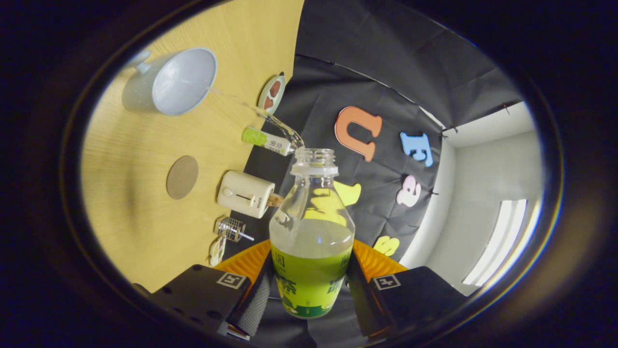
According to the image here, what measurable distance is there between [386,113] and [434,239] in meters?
1.396

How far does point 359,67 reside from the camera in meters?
0.718

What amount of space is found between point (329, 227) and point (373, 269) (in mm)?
47

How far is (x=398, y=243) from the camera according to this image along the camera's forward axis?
3.318 ft

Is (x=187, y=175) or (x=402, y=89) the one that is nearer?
(x=187, y=175)

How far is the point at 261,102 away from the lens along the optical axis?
19.36 inches

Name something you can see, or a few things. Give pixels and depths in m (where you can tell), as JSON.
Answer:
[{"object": "thin clear stream", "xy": [270, 119]}, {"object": "cream toaster", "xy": [246, 194], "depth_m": 0.468}, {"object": "pale grey cup", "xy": [181, 82]}, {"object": "wooden table", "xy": [140, 203]}, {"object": "round brown coaster", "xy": [182, 177], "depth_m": 0.274}, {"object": "small green-and-white bottle", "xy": [267, 140], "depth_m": 0.506}]

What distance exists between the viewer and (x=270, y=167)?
75.2cm

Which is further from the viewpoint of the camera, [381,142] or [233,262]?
[381,142]

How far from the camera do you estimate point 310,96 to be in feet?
2.468

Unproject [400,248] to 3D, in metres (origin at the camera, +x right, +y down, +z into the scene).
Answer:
(0.720, 0.680, 1.012)

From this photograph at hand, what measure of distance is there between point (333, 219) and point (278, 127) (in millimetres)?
739

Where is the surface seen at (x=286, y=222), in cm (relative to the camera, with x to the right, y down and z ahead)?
(-1.8, 3.4, 9.7)

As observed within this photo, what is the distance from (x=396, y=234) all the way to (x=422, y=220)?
28.6 cm

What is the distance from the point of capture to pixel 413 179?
3.251 ft

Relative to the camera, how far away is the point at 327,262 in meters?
0.087

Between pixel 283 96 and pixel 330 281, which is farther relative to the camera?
pixel 283 96

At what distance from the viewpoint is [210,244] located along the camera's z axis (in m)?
0.517
